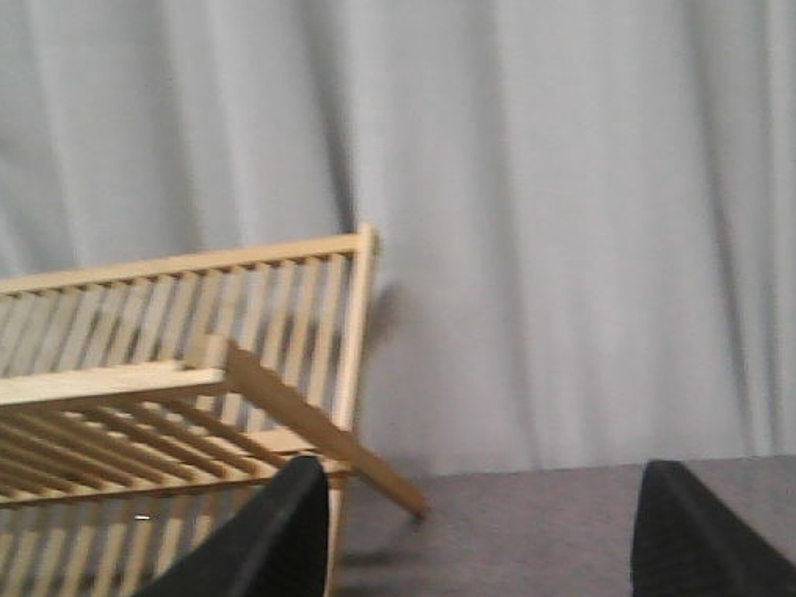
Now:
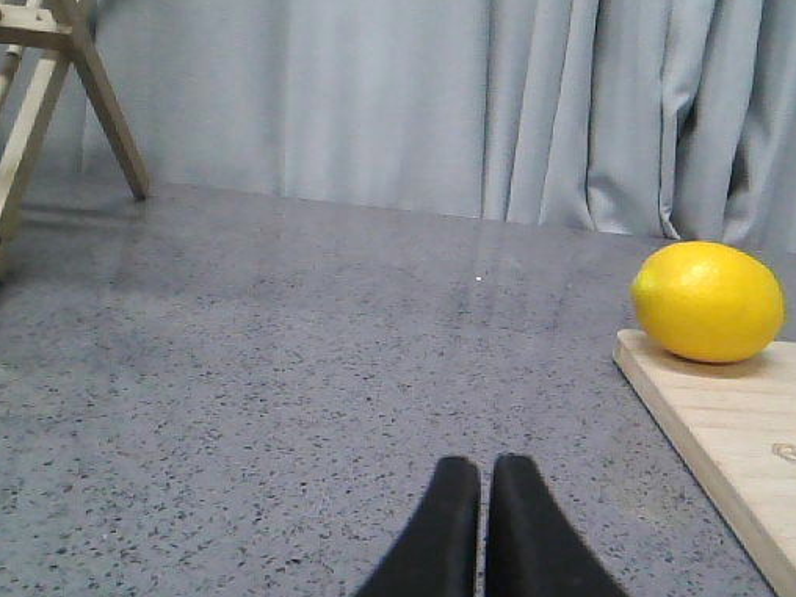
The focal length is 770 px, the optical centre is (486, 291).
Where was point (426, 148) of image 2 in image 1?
[677, 398]
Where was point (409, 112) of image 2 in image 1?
[652, 367]
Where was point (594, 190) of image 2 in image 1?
out of view
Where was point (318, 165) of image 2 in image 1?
[571, 430]
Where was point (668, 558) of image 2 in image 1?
out of view
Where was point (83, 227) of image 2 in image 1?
[380, 588]
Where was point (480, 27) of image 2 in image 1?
[709, 271]
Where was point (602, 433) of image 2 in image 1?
out of view
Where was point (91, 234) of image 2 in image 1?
out of view
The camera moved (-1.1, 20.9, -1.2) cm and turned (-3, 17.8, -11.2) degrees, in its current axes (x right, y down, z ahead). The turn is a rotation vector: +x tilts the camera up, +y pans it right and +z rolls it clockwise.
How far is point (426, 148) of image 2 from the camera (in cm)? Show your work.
Same point in image 1: (677, 398)
Lens distortion: small
Without the rotation = (677, 398) rotated by (3, -17.8, 11.2) degrees = (415, 366)
Parallax in y = 366 - 148 = 218 px
Pixels from centre = 366 - 291 = 75 px
Depth = (focal length * move down - pixels from centre * move ahead) / parallax = (770 * 20.9 - 75 * (-1.2)) / 218 = (16093 - (-90)) / 218 = 16183 / 218 = 74.2 cm
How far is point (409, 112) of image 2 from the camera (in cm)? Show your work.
Same point in image 1: (652, 367)
Lens distortion: small
Without the rotation = (652, 367) rotated by (3, -17.8, 11.2) degrees = (398, 333)
Parallax in y = 333 - 112 = 221 px
Pixels from centre = 333 - 291 = 42 px
Depth = (focal length * move down - pixels from centre * move ahead) / parallax = (770 * 20.9 - 42 * (-1.2)) / 221 = (16093 - (-50.4)) / 221 = 16143.4 / 221 = 73.0 cm
